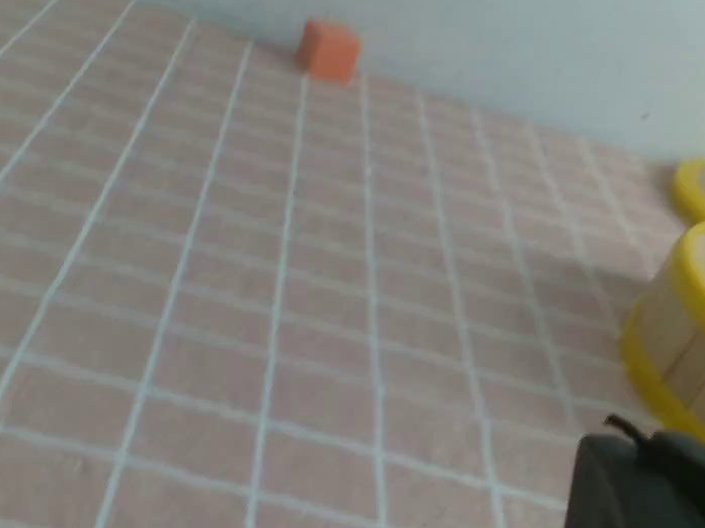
Input: depth from camera for the point at <133, 380>
I need it in inches. Leave out the unit.
Output: 14
Input: From where this photo was taken, how far away is the point at <225, 190> in inches? Leave out the unit.
Output: 19
Input: Compare the depth of the point at <532, 169> and the point at <314, 409>; which is closer to the camera?
Output: point at <314, 409>
Input: Figure out the depth difference between the point at <389, 133> and the closer point at <92, 339>
I need it in inches. Leave out the unit.
Output: 12
